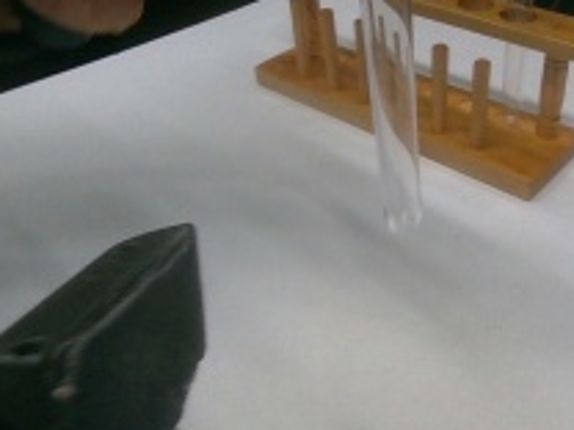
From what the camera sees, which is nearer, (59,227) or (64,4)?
(64,4)

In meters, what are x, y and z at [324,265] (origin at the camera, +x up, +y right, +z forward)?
(-0.027, 0.021, 0.318)

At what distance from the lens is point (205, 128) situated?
441 millimetres

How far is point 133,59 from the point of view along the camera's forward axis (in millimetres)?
541

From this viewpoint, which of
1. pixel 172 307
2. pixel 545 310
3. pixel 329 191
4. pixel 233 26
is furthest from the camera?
pixel 233 26

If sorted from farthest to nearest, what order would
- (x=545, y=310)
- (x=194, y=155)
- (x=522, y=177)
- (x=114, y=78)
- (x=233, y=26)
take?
(x=233, y=26), (x=114, y=78), (x=194, y=155), (x=522, y=177), (x=545, y=310)

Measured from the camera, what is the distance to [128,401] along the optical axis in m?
0.07

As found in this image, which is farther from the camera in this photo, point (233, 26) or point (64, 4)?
point (233, 26)

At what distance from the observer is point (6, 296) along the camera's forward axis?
33.5cm

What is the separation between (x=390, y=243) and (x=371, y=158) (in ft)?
0.27

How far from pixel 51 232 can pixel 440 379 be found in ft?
0.78

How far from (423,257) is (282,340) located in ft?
0.28

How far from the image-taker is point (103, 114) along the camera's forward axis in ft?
1.55

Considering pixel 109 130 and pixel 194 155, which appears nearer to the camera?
pixel 194 155

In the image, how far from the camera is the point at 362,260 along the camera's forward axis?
1.039 ft

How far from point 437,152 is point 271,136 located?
11.6 cm

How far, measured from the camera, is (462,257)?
30.8 centimetres

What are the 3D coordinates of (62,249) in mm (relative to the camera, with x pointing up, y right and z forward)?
(-19, -121, 359)

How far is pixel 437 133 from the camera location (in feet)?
1.22

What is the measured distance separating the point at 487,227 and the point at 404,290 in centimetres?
6.6

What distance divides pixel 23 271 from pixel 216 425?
0.15 metres

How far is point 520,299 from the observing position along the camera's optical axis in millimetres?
280

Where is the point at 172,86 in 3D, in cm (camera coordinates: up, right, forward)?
(10.0, -8.6, 49.3)
